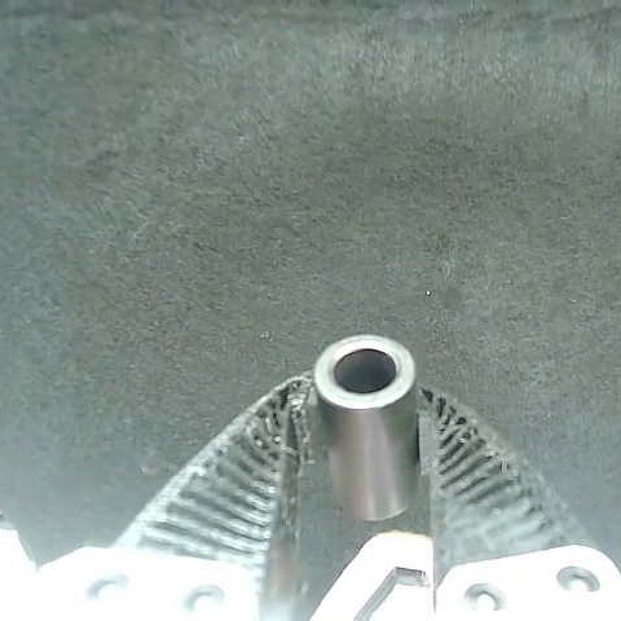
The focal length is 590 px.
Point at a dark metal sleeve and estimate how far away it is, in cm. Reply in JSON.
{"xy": [369, 446], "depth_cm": 11.7}
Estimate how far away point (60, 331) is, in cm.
25.4
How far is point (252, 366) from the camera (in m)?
0.247
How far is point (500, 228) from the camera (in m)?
0.233
